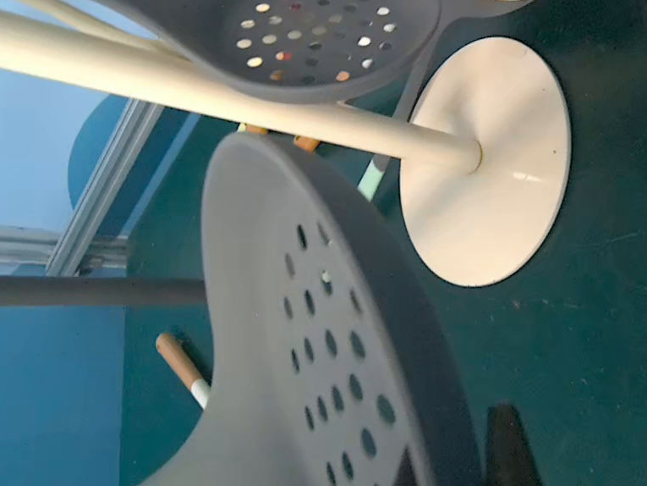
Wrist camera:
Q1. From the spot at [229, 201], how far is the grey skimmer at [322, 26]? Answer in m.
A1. Approx. 0.11m

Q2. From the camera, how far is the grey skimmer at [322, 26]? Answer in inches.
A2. Approx. 9in

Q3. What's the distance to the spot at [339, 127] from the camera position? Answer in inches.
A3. Approx. 11in

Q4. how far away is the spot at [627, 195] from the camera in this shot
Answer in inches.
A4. Approx. 10in

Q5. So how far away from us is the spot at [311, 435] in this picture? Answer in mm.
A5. Approx. 155mm

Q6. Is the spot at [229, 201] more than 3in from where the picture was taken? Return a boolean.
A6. True

